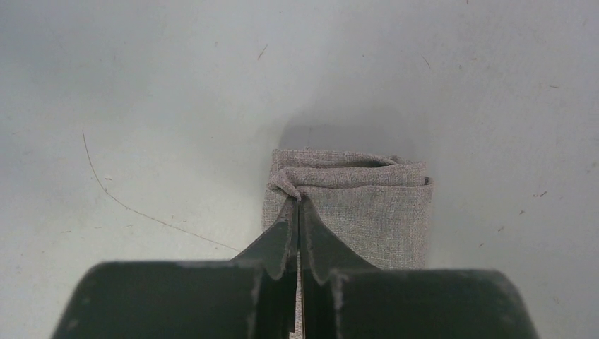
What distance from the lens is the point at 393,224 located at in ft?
0.55

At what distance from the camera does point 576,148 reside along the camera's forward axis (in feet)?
0.57

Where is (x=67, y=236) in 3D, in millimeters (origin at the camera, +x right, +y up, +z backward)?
(-134, -38, -172)

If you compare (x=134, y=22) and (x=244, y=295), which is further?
(x=134, y=22)

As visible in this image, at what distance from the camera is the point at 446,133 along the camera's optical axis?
17.2cm

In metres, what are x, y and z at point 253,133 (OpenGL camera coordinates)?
(-0.027, 0.020, -0.170)

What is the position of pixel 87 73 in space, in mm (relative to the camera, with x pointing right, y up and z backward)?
(-117, 52, -165)

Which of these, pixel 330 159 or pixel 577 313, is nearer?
pixel 330 159

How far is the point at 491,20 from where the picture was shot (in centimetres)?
16.7

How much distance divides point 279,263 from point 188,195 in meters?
0.11

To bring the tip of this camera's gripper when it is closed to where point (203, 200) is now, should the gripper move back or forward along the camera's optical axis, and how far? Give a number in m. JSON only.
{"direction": "forward", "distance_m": 0.023}

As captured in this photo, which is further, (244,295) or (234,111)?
(234,111)

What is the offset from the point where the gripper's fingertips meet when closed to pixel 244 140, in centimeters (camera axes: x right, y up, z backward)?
(-3.0, 3.3, -2.0)

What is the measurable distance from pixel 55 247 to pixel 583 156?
30.9 centimetres

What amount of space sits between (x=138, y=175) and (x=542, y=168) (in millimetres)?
232

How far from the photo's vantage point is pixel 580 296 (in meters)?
0.18

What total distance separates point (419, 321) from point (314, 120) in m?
0.15

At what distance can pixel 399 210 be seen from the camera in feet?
0.54

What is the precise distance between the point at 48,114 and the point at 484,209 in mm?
252

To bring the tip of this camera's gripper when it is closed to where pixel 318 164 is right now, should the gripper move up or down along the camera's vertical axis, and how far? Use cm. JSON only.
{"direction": "up", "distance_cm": 2.0}

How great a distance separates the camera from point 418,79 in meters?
0.17

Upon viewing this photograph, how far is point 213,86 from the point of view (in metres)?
0.17

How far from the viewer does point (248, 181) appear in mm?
172

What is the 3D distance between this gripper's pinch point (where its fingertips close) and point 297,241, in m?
0.06

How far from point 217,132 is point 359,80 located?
0.275 feet

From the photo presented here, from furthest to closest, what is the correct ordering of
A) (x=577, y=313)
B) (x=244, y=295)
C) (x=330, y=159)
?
(x=577, y=313)
(x=330, y=159)
(x=244, y=295)

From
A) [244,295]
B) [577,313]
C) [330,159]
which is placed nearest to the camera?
[244,295]
